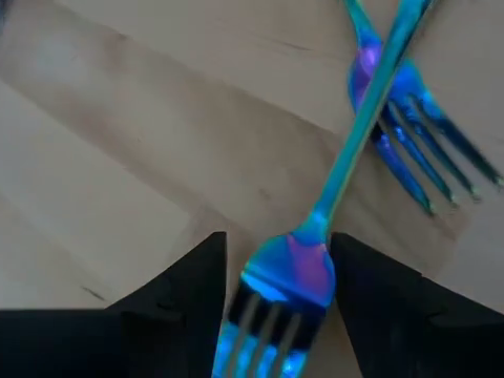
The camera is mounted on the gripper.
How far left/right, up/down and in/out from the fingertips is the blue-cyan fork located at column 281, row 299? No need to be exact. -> left 4 millimeters, down 3 millimeters, back 21 millimeters
